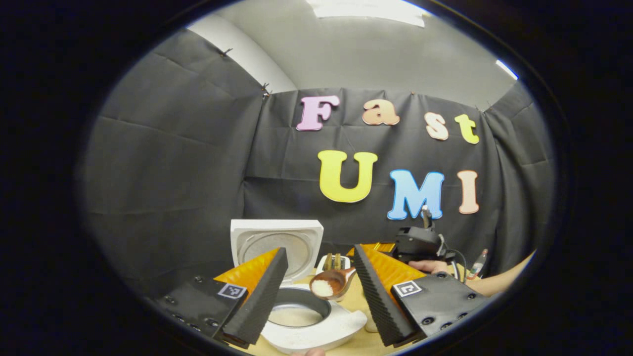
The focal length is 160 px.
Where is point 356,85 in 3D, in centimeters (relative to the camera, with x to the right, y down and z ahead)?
(66.5, -185.7, 217.2)

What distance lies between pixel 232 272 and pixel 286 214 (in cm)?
86.0

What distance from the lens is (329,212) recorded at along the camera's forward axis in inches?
34.70

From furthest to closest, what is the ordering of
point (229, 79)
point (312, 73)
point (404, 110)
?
point (312, 73)
point (404, 110)
point (229, 79)

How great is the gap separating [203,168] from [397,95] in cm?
140.1

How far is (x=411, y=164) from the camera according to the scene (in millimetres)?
809

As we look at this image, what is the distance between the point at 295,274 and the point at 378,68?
280.6cm

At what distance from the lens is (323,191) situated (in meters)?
0.91

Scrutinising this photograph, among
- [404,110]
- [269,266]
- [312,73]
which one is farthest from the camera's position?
[312,73]

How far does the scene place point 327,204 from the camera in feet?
2.93

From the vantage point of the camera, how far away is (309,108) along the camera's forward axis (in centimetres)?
104.5

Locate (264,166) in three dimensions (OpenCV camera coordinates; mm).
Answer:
(-352, -109, 1008)

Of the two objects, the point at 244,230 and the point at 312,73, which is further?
the point at 312,73

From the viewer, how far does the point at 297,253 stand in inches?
16.18

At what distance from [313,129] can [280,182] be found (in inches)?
18.18

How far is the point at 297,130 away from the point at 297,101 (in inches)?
12.06

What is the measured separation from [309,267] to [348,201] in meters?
0.51

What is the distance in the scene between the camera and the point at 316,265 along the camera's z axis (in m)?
0.80

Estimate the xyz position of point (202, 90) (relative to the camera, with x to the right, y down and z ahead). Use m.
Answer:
(-0.631, -0.567, 0.549)

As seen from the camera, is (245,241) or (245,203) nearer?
(245,241)

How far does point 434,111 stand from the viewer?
0.81m

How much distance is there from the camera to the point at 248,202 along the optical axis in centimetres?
97.3

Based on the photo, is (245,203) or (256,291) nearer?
(256,291)
